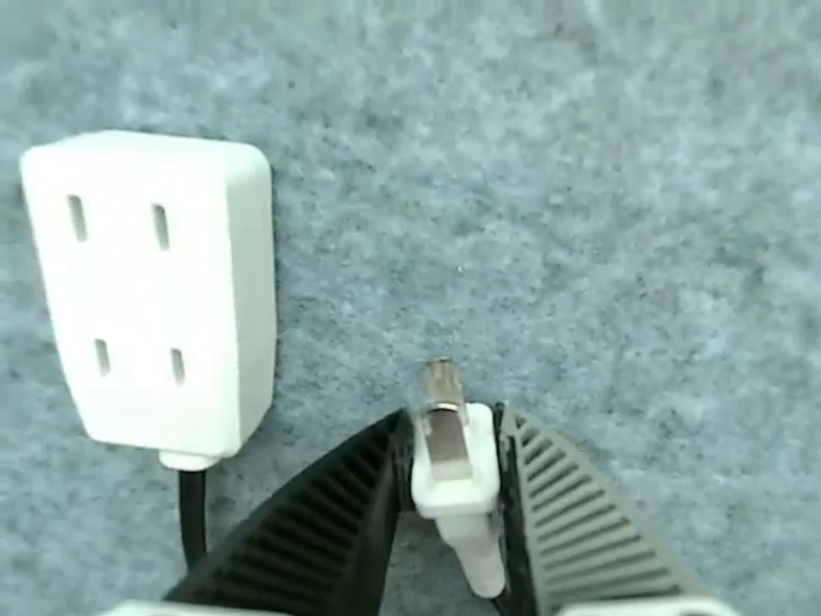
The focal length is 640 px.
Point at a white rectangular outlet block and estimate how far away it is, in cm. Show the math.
Location: (149, 291)
Endpoints: (145, 134), (156, 449)
Span in the image = √((156 − 145)² + (449 − 134)²) = 315 px
Physical span ≈ 5.1 cm
Depth = focal length × physical span / span in the image = 640 × 5.1 / 315 = 10.4 cm
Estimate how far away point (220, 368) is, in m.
0.101
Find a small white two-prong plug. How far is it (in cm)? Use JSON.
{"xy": [453, 475], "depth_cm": 11.2}
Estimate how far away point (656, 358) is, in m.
0.117
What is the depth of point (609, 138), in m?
0.100
